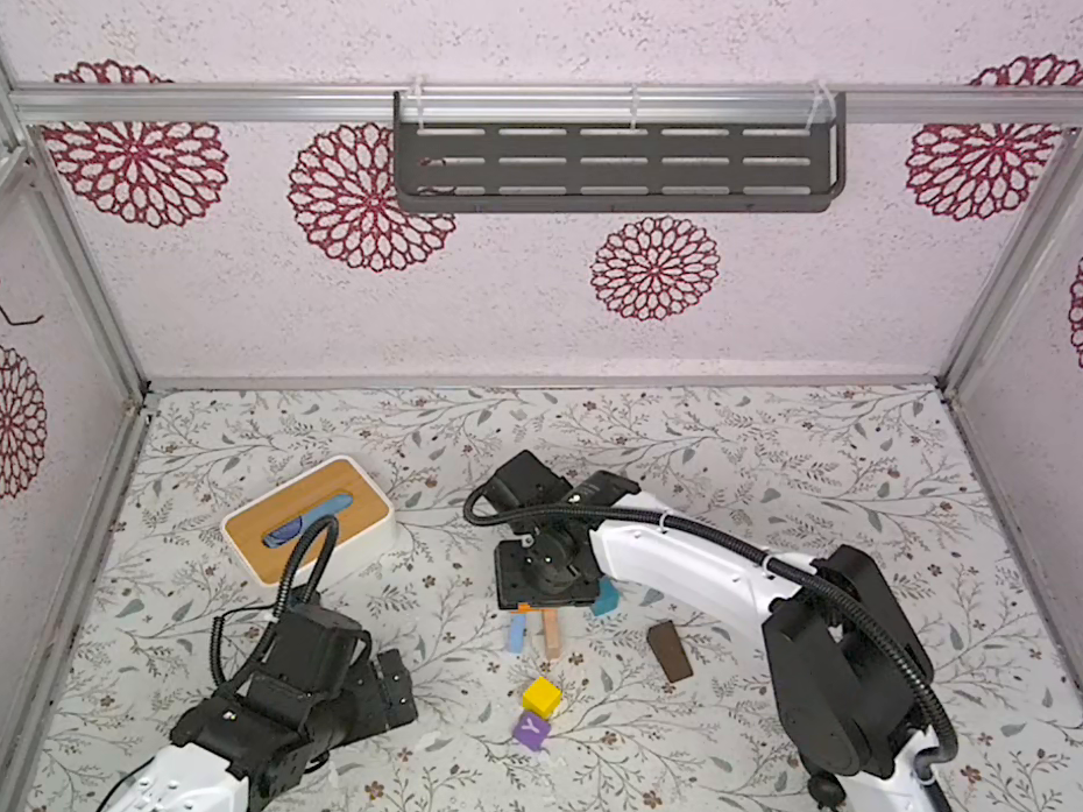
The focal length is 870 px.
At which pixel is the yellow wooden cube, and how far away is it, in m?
(543, 699), 0.921 m
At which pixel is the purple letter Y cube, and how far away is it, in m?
(530, 729), 0.903 m
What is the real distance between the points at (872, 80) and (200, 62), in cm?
73.0
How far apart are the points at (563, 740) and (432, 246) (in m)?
0.624
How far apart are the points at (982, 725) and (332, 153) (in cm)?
95.8
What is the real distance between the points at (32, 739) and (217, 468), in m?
0.384
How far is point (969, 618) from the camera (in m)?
1.003
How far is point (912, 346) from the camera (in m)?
1.258
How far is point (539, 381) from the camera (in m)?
1.258
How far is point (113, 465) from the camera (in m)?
1.208
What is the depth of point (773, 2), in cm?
88.9
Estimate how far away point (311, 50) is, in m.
0.918
